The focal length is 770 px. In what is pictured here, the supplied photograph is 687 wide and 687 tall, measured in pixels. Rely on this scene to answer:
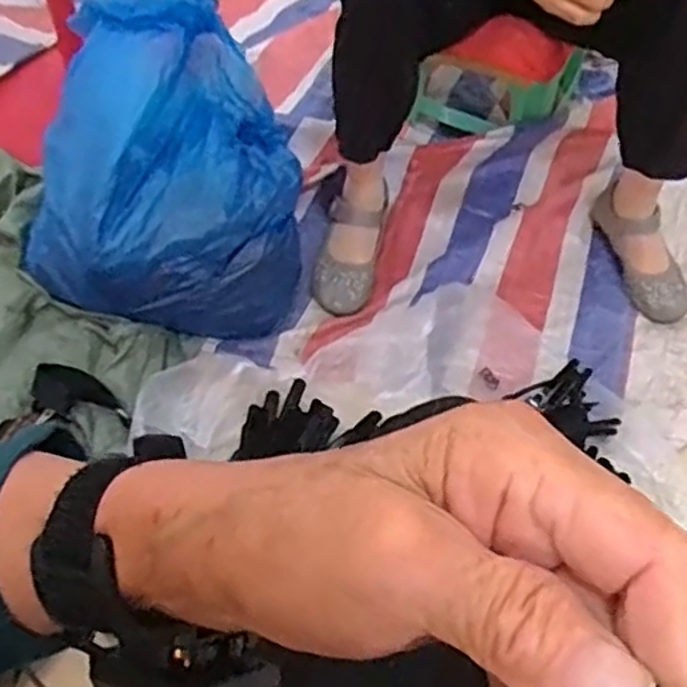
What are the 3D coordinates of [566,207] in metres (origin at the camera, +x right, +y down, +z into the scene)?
(0.354, -0.214, 1.221)

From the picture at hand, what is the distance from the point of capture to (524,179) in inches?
49.72

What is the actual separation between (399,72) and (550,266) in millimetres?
387

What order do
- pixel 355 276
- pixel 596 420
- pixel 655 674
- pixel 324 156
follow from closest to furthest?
pixel 655 674, pixel 596 420, pixel 355 276, pixel 324 156

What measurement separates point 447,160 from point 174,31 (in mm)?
482

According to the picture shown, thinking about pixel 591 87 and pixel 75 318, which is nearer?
pixel 75 318

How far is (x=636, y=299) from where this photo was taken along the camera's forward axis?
112.2 cm

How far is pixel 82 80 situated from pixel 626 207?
0.772 meters

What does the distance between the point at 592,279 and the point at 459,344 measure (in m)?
0.253

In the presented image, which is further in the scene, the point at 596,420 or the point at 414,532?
the point at 596,420

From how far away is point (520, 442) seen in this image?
6.14 inches

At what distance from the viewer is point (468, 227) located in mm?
1206

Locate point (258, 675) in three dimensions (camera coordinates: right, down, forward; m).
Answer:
(-0.027, 0.104, 0.238)

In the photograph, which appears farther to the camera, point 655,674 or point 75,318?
point 75,318

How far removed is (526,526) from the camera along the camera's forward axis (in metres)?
0.154

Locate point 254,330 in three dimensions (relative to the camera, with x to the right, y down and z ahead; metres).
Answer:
(-0.122, -0.017, 1.075)

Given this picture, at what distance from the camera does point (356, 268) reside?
1.115 metres

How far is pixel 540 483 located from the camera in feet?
0.503

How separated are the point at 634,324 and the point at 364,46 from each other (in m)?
0.544

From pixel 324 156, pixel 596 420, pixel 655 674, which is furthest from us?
pixel 324 156

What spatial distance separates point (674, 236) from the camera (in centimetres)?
121.6

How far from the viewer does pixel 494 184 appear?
124.7 cm

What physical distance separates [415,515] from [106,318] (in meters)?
0.947
